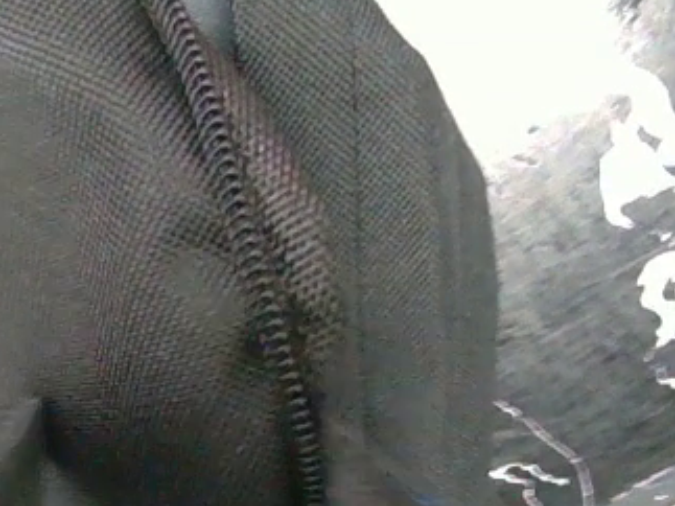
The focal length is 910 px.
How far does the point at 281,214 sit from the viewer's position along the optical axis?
0.13m

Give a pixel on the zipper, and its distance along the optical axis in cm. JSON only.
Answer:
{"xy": [228, 164], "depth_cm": 12.5}

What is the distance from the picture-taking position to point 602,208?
228 mm

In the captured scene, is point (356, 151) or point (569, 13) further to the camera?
point (569, 13)

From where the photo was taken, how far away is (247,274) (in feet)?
0.41

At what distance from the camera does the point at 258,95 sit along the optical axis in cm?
13.2

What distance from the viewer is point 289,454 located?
13.2 centimetres

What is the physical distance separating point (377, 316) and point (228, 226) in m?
0.03

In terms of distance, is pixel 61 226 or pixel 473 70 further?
pixel 473 70

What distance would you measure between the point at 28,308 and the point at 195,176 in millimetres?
36

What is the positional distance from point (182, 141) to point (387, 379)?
0.05 m

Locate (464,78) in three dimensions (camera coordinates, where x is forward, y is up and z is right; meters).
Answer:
(0.213, 0.039, 0.027)

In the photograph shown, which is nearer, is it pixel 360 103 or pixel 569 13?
pixel 360 103

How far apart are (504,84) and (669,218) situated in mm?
53

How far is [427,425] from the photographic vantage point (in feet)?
0.47

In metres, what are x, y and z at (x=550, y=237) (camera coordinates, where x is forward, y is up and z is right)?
(0.228, 0.003, 0.050)

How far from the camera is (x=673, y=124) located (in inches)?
8.78

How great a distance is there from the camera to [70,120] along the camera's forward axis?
0.13 metres
